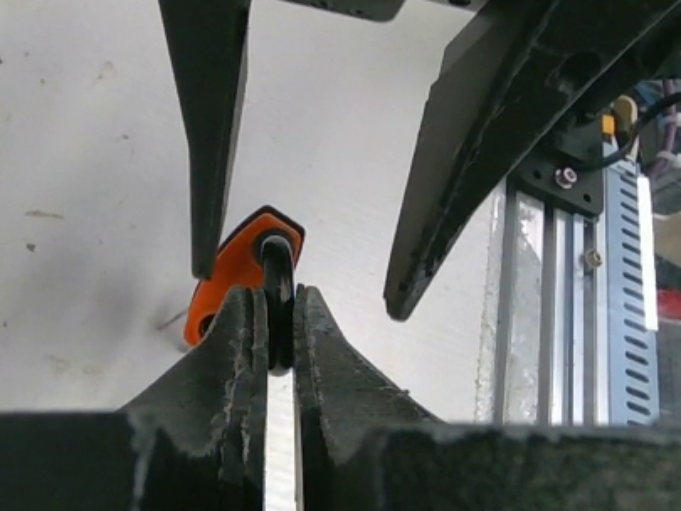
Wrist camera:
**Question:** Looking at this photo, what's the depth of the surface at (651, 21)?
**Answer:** 4.5 in

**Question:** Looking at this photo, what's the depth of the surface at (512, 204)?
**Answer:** 16.5 in

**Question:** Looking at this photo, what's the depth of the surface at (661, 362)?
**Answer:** 16.8 in

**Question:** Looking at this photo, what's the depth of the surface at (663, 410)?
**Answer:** 16.2 in

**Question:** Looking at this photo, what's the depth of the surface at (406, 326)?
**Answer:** 13.7 in

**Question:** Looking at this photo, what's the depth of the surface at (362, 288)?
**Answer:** 13.6 in

